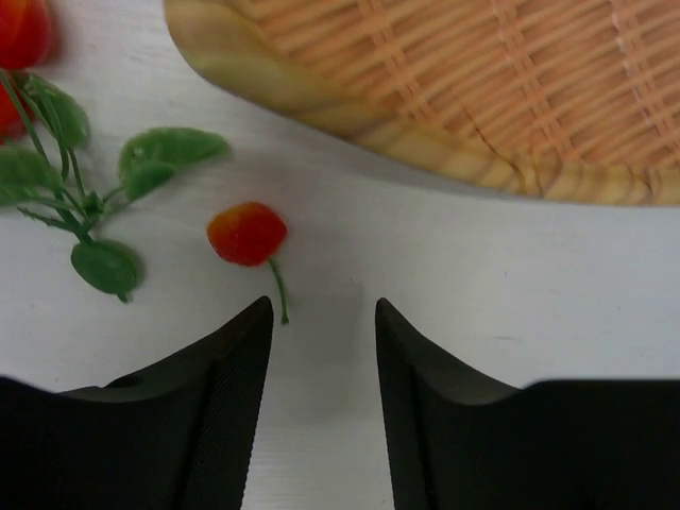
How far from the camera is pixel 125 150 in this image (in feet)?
0.419

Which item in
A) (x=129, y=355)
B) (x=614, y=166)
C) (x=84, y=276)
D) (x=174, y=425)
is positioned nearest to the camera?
(x=174, y=425)

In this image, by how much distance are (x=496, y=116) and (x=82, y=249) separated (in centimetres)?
13.9

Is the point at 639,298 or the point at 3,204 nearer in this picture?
the point at 3,204

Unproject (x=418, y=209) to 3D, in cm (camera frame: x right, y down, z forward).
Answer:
(2.9, -1.9, 15.5)

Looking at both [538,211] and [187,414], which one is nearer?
[187,414]

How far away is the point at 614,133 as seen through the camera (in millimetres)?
129

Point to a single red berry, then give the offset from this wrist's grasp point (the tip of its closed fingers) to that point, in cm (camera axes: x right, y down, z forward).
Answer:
(247, 234), offset (-2.4, -2.5, -1.3)

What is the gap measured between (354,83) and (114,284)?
114 mm

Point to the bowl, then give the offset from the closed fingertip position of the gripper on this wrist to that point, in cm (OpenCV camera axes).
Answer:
(319, 112), offset (0.2, -4.5, -7.0)

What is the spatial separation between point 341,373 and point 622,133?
0.138 meters

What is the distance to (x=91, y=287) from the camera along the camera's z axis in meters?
0.154

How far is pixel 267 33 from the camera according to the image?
0.073 metres

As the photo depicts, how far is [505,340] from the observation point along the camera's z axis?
189 mm

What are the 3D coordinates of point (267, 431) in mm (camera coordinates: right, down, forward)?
(-35, 81, 196)

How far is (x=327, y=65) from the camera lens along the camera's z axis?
0.084m

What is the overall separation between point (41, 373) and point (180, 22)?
166mm

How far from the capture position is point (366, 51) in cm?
9.2

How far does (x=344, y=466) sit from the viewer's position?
0.702 feet
